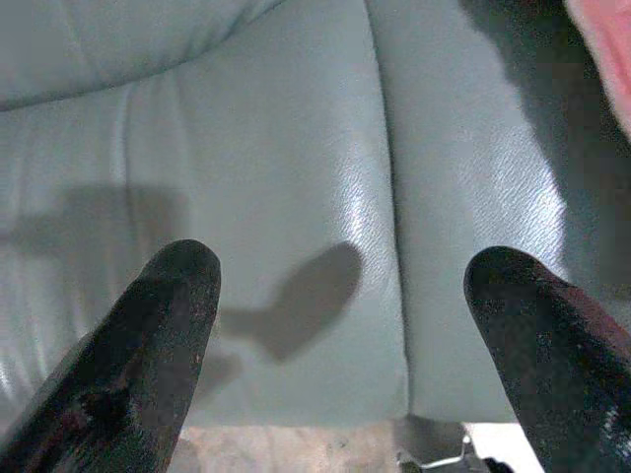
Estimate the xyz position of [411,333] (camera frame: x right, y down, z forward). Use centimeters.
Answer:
(4.1, 4.3, 17.9)

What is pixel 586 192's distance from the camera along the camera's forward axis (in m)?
0.155

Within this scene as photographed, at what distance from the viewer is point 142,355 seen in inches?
2.41

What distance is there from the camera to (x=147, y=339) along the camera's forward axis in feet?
0.208

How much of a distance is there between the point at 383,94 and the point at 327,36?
38 mm

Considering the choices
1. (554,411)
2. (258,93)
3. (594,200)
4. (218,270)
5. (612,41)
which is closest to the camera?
(554,411)

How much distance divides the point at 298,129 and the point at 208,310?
11.2cm

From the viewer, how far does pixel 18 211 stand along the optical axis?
209mm

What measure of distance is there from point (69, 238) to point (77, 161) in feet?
0.134

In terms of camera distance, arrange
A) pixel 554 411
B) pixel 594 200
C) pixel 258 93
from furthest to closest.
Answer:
1. pixel 258 93
2. pixel 594 200
3. pixel 554 411

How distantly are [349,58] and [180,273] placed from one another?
138mm

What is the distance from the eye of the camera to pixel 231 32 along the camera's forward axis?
0.650ft

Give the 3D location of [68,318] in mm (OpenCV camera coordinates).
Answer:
(-130, 41, 203)

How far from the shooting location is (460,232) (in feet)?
0.561

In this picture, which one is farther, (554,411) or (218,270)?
(218,270)

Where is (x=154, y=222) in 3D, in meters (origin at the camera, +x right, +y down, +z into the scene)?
(-0.081, -0.008, 0.193)

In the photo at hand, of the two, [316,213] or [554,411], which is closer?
[554,411]

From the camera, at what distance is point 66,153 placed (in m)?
0.208

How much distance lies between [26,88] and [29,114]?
0.014 meters

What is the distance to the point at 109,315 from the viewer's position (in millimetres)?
69

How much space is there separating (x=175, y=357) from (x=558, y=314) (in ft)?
0.225

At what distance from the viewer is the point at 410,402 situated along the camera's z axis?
19.0 centimetres

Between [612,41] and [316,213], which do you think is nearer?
[612,41]
